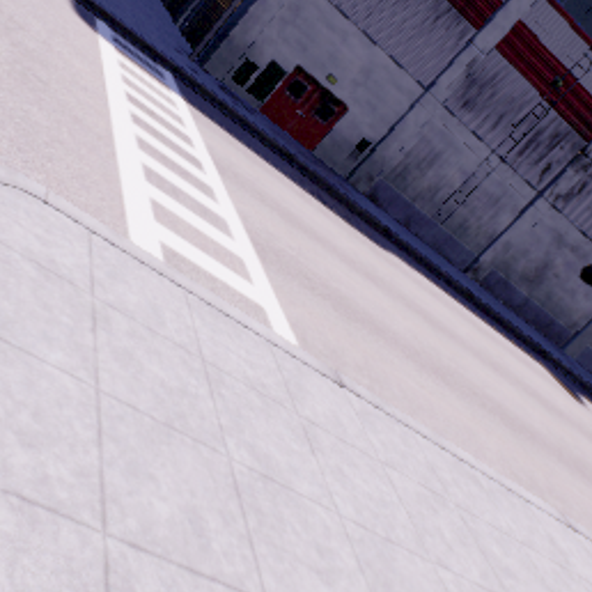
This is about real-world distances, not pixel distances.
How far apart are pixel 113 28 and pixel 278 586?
1886cm

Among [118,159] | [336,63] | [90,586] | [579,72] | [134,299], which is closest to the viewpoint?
[90,586]

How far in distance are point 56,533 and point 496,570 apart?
18.7ft

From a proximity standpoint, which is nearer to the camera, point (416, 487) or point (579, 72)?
point (416, 487)

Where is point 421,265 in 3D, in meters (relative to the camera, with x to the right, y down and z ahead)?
(4.53, -1.36, 28.05)

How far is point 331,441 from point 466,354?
12407 mm

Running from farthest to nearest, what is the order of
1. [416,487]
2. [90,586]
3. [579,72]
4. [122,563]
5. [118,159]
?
1. [579,72]
2. [118,159]
3. [416,487]
4. [122,563]
5. [90,586]

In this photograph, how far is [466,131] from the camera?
3147 centimetres

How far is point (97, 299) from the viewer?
20.6 feet

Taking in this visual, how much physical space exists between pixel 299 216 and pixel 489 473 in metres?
8.63

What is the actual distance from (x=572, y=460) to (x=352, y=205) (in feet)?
37.6

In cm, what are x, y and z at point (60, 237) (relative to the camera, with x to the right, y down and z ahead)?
(-221, -57, 666)

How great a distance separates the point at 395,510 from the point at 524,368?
18.9m

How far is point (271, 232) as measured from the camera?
47.4 ft

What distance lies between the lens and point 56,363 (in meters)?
5.10

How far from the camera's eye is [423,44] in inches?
1133

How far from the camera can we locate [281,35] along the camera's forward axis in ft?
88.5

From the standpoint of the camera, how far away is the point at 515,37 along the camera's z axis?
97.6 feet

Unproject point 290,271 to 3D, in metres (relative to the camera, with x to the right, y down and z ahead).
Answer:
(-0.15, -0.51, 13.07)

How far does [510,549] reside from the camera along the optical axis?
9.21m

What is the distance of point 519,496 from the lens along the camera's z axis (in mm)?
11294

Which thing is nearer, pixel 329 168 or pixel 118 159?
pixel 118 159

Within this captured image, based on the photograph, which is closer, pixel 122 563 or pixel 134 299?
pixel 122 563
